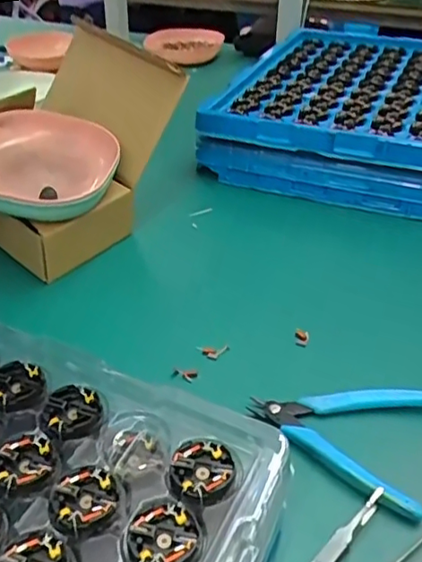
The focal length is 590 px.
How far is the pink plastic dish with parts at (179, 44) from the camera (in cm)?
110.5
